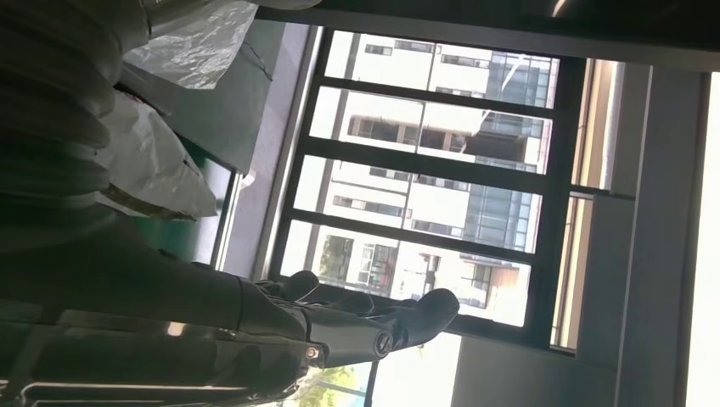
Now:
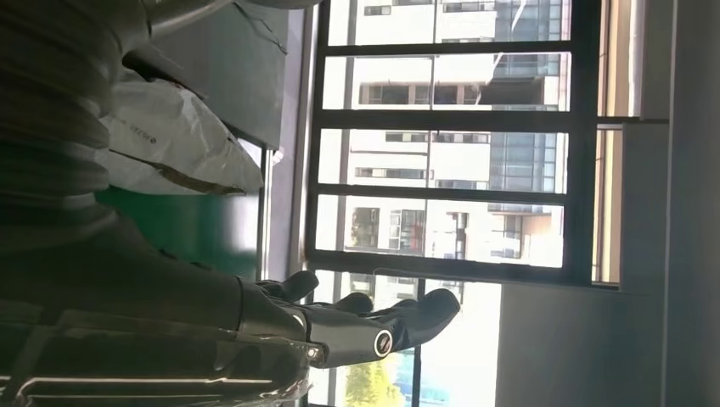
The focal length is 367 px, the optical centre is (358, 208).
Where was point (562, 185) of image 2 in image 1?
[532, 243]
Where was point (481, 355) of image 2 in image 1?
out of view
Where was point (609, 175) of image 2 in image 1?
[577, 241]
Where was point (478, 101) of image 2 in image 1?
[463, 150]
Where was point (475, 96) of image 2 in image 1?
[460, 145]
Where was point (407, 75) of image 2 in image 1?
[399, 115]
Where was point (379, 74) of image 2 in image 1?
[372, 110]
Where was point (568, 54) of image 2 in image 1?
[550, 121]
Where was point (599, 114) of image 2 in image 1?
[573, 182]
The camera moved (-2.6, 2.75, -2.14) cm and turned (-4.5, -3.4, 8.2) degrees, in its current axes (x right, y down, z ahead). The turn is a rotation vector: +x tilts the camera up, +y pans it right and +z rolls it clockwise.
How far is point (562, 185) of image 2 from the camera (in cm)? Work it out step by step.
In image 1: (532, 243)
Lens distortion: small
Without the rotation = (532, 243) rotated by (4.5, 3.4, -8.2) degrees = (560, 187)
Disparity in x = 560 - 562 = -2 px, too small to triangulate
Estimated depth ~ 223.0 cm
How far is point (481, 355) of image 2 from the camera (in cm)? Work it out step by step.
In image 1: out of view, so can't triangulate
Estimated depth ~ 220.3 cm
